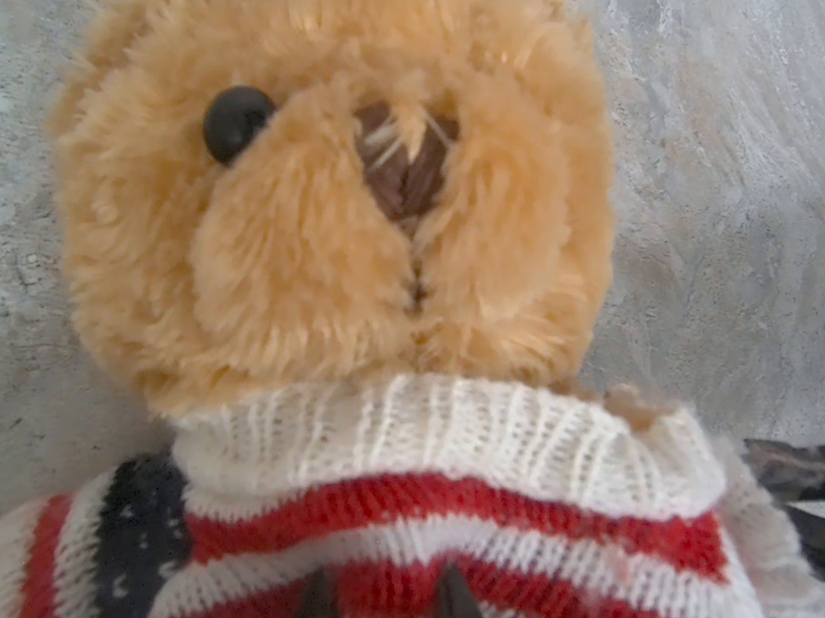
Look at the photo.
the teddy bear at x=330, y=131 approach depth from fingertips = 3.1 cm.
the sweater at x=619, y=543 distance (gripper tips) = 4.1 cm.
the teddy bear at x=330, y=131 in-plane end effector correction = Left by 0.8 cm and up by 6.7 cm.
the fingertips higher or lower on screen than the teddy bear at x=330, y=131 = Lower.
